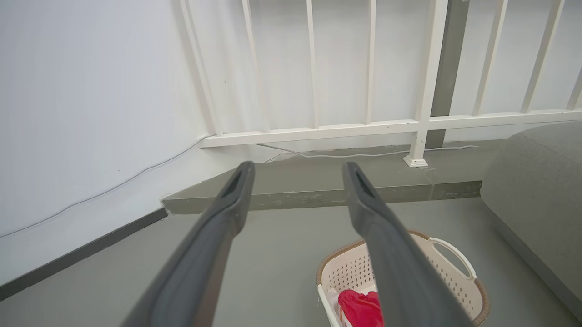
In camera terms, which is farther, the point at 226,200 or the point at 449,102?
the point at 449,102

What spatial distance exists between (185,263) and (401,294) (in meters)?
0.06

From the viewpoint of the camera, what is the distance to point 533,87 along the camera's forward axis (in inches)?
29.54

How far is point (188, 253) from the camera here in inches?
2.59

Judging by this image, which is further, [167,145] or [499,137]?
[499,137]

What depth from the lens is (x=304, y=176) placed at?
0.91 metres

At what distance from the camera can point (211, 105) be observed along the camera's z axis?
0.82 metres

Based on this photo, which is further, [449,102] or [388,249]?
[449,102]

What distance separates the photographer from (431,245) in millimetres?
490

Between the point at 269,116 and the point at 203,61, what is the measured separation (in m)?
0.40

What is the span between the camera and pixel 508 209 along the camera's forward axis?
54.0 centimetres

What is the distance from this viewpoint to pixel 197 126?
0.86m

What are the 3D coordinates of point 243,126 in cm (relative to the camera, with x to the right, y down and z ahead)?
(-21.2, -13.1, 99.9)

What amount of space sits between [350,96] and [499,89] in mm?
669

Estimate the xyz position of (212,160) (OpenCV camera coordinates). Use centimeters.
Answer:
(-33.3, 1.7, 94.9)

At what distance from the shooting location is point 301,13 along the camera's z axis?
0.88 m

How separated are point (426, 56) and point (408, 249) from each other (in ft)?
2.83
